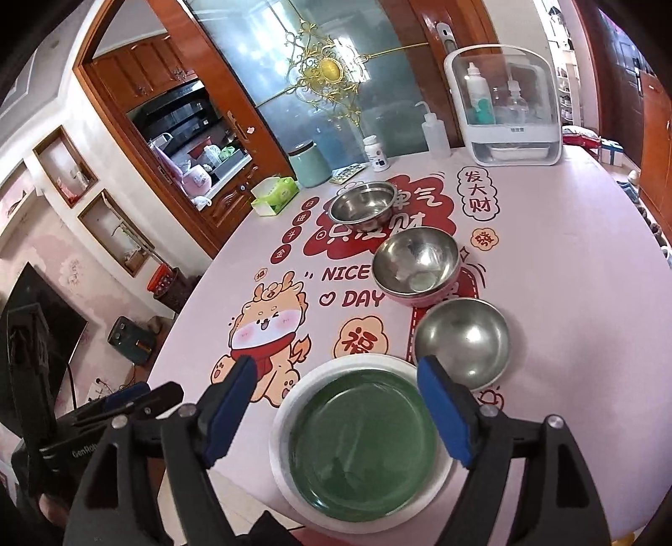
Query: For the spot at pixel (389, 485) and the spot at pixel (289, 500), which is farther from the camera? Answer in a sentence.
Result: The spot at pixel (289, 500) is deeper.
Query: For the spot at pixel (388, 473) and the spot at pixel (205, 173), which is farther from the camera? Answer in a sentence.
Result: The spot at pixel (205, 173) is deeper.
Query: For the spot at pixel (265, 304) and the spot at pixel (241, 93), which is farther from the camera? Answer in a sentence.
Result: The spot at pixel (241, 93) is deeper.
Query: From where this photo was taken, how far away is the spot at pixel (333, 120)? Tell me briefly.
Result: 70.6 centimeters.
